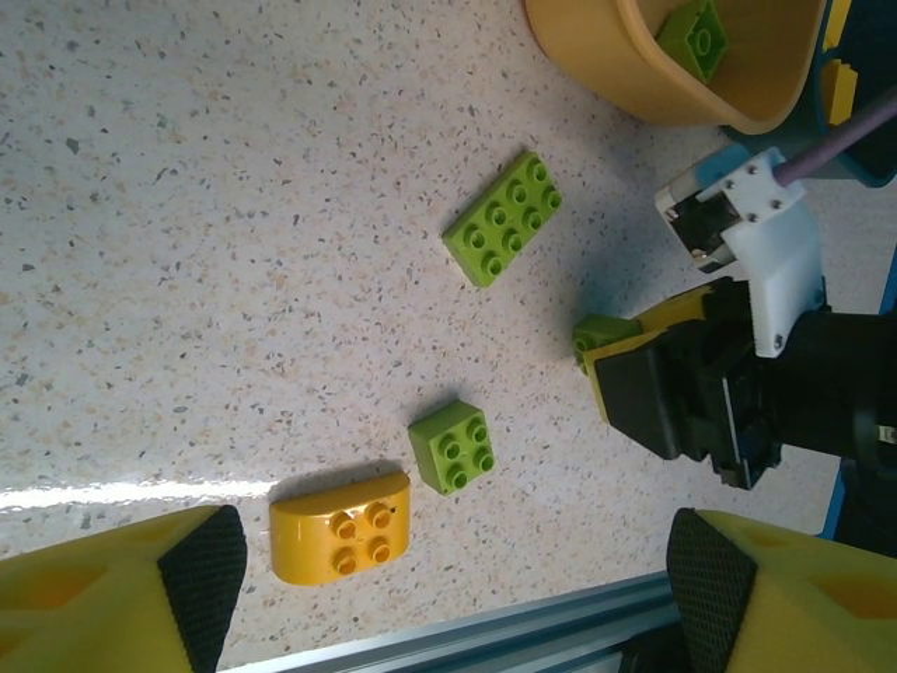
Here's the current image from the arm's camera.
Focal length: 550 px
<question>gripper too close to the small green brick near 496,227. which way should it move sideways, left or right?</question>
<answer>left</answer>
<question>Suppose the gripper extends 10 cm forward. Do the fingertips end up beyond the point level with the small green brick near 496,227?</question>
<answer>Nope.</answer>
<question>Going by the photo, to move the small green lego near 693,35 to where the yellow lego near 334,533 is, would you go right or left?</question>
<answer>left</answer>
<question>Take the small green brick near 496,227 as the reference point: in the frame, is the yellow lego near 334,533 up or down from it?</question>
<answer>down</answer>
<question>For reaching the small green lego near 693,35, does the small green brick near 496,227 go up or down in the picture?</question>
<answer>up</answer>
